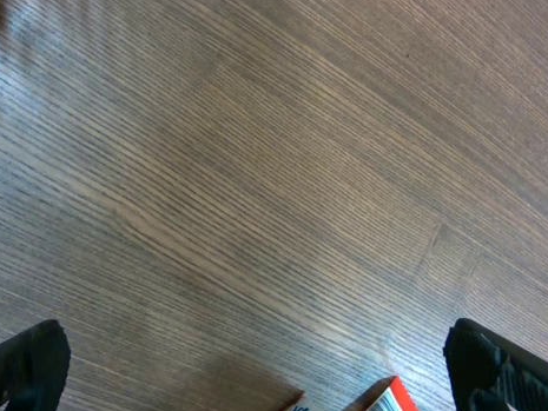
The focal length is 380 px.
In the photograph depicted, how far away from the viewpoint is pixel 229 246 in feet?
0.629

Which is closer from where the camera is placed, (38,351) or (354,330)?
(38,351)

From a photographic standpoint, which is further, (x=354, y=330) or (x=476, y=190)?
(x=476, y=190)

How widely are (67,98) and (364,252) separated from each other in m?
0.170

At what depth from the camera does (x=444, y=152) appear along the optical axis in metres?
0.241

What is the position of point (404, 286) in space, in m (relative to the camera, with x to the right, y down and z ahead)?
(0.077, 0.048, 0.227)

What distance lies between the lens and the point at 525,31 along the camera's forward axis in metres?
0.269

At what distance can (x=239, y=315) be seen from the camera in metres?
0.192

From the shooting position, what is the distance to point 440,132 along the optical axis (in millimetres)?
240

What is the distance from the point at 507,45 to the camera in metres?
0.263

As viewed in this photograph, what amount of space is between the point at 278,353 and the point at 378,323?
0.062 m

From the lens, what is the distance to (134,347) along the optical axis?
0.572 ft

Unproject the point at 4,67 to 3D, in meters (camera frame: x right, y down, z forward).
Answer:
(-0.117, -0.060, 0.160)

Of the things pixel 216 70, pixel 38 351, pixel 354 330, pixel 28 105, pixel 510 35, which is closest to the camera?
pixel 38 351

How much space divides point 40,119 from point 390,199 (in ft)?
0.608

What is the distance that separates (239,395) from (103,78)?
167 mm

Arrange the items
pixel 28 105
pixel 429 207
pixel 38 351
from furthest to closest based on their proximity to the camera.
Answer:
pixel 429 207 → pixel 28 105 → pixel 38 351

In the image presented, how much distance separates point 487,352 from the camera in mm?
81

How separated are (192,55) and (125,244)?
0.321 ft

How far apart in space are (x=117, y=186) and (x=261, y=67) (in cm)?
9.5

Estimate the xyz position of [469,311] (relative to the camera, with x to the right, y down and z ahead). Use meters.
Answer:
(0.123, 0.067, 0.244)

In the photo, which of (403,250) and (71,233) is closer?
(71,233)

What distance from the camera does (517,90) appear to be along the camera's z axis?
26.5 cm
